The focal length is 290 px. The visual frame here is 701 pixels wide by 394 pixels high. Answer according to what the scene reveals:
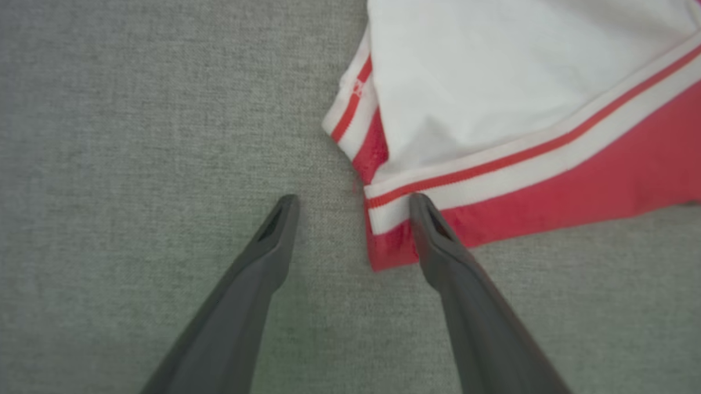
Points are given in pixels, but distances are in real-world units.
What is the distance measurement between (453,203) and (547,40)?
0.243ft

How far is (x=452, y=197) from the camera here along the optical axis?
0.102 metres

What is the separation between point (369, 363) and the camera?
0.107m

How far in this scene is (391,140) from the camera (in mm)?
96

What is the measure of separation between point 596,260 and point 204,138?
15.5 cm

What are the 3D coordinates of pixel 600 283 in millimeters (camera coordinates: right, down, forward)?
(97, 34, 110)

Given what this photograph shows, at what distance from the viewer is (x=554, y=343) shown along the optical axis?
0.360 ft

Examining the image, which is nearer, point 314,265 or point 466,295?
point 466,295

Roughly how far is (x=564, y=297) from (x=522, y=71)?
0.088 meters

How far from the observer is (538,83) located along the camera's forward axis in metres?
0.105

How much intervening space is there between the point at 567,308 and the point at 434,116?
9.0 cm

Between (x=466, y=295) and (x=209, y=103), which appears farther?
(x=209, y=103)

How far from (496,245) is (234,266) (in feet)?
0.300

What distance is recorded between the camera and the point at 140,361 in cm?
10.0

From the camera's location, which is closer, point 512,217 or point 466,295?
point 466,295

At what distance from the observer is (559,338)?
110mm

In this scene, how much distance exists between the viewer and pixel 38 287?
9.6cm

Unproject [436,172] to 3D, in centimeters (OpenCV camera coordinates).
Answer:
(3.1, -0.9, 10.2)

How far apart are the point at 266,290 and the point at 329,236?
0.107ft

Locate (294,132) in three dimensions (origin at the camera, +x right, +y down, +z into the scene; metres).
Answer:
(-0.020, -0.024, 0.102)

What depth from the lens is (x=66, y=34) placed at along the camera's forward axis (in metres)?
0.097
